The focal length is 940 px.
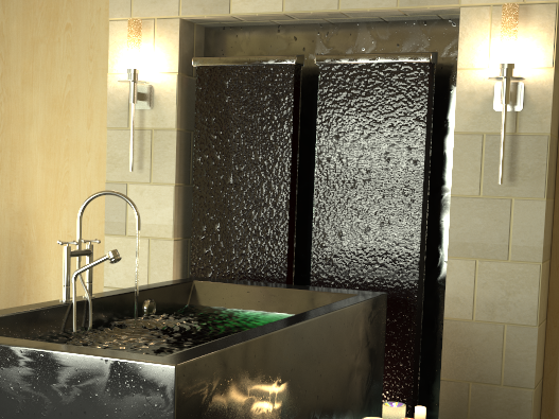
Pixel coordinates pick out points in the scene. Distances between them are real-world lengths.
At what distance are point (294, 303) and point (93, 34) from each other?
2376 millimetres

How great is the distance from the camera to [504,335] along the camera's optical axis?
4.61m

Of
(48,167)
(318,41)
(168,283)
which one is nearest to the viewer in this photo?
(168,283)

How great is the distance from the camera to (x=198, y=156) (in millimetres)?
5262

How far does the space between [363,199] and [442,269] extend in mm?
591

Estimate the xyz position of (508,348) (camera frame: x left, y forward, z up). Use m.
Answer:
(-1.13, 4.61, -0.68)

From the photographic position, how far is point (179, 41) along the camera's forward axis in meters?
5.29

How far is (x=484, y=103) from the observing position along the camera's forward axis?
4643 mm

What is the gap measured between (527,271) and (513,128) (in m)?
0.69

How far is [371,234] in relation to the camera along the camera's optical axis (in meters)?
4.88

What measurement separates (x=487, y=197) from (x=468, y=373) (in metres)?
0.88

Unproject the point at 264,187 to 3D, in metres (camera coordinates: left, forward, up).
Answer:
(0.08, 5.11, 0.12)

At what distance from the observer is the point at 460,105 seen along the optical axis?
469 centimetres

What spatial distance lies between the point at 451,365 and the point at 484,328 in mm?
255

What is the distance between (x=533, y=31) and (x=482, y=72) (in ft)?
0.98

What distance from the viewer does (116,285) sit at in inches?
215

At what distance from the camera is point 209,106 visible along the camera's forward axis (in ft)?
17.2

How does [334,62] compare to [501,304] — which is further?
[334,62]

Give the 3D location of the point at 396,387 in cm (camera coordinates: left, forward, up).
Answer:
(-61, 484, -92)

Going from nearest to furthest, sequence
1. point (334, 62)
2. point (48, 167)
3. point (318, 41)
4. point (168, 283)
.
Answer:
1. point (168, 283)
2. point (334, 62)
3. point (318, 41)
4. point (48, 167)

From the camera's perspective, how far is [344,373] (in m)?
4.00

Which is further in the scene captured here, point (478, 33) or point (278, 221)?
point (278, 221)

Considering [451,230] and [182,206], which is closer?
[451,230]
